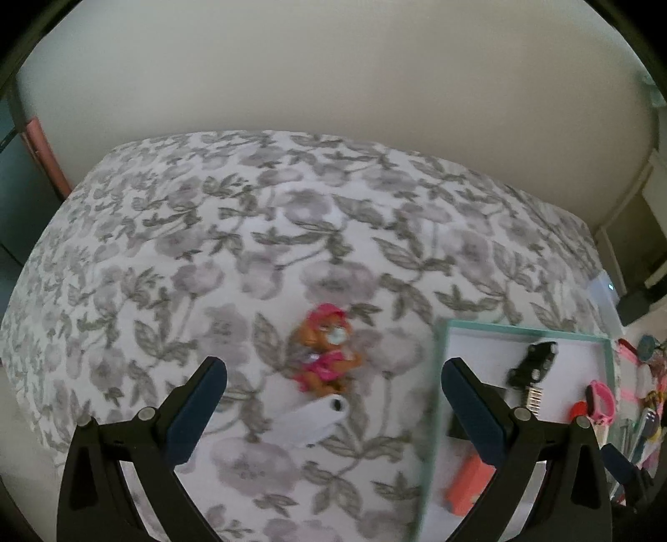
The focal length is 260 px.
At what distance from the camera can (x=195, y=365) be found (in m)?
0.214

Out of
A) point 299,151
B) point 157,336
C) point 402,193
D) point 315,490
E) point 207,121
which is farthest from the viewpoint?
point 207,121

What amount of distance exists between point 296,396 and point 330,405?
0.048 m

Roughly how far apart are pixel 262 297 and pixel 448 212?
25.9cm

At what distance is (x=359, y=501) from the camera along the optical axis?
16.0cm

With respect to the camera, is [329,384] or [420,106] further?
[420,106]

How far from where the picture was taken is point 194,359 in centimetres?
21.7

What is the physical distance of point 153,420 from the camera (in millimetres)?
58

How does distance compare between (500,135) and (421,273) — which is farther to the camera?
(500,135)

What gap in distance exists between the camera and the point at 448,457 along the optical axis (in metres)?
0.173

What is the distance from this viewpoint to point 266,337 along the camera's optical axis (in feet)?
0.758

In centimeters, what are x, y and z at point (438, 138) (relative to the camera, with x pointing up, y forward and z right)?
(26.9, 38.0, 19.2)

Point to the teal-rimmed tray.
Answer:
(442,403)

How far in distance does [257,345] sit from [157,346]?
11.6 centimetres

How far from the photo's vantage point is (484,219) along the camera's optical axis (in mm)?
310

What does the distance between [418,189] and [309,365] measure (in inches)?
11.00

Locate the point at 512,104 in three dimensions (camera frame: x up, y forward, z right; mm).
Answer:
(310, 269, 305)

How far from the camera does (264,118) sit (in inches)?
16.63
